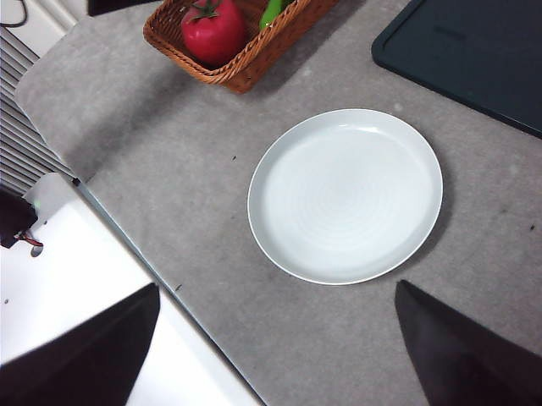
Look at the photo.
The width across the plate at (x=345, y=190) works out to 185 millimeters.
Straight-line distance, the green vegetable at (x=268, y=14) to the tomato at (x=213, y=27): 71 millimeters.
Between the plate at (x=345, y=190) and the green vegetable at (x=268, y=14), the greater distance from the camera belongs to the green vegetable.
